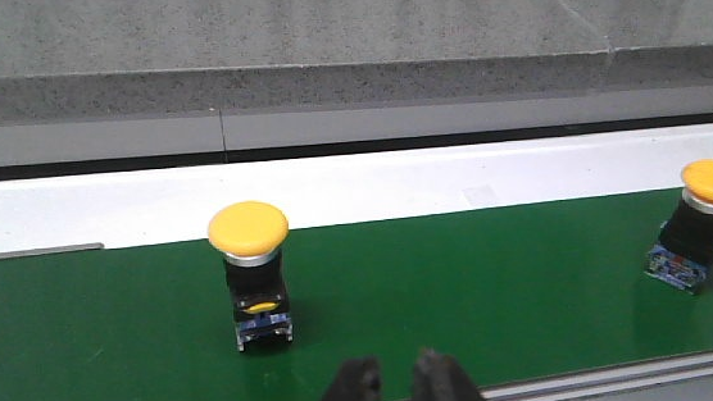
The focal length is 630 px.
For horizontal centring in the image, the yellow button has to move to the right.
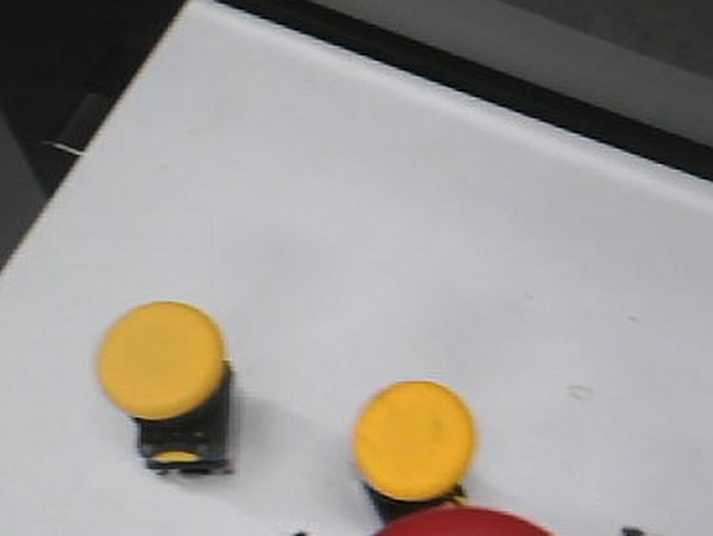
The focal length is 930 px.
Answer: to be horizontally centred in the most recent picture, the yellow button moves right.
